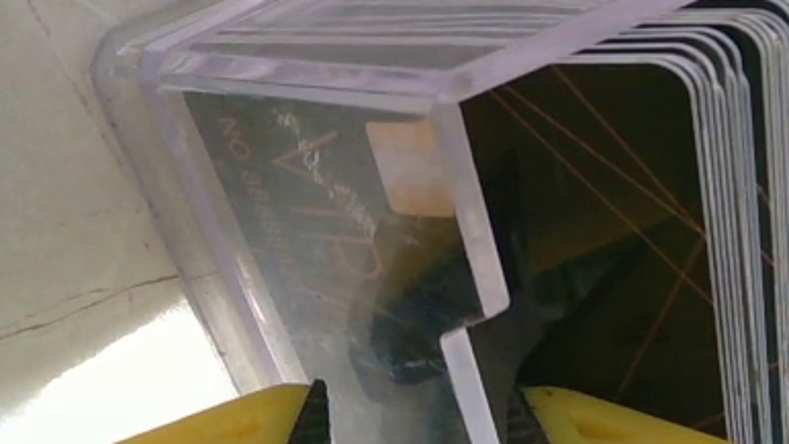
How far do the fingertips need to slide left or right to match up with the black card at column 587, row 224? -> right 1.5 cm
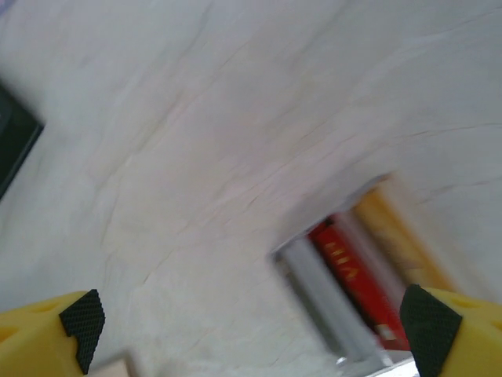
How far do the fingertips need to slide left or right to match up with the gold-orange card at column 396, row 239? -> right 9.5 cm
